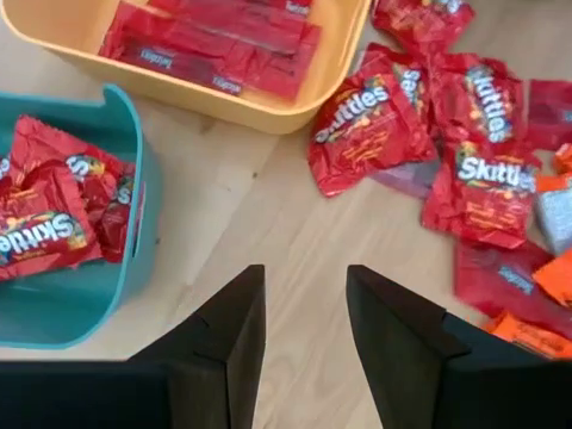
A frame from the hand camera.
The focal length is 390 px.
| EE vertical move in image to aim at the red candy packet near (427,23) | up |
| fingertips to the red candy packet near (427,23) along approach axis | 0.21 m |
| required lateral move for the red candy packet near (427,23) | right |
